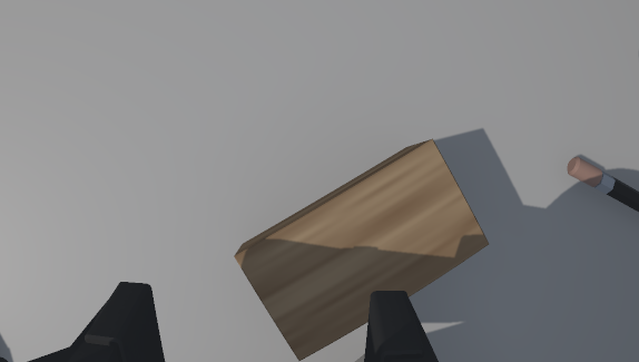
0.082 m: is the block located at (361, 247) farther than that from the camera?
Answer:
yes
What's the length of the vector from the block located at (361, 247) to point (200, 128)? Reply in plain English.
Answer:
Just about 0.062 m.
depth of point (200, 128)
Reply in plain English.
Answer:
0.145 m.
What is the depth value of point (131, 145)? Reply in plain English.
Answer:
It's about 0.143 m away.
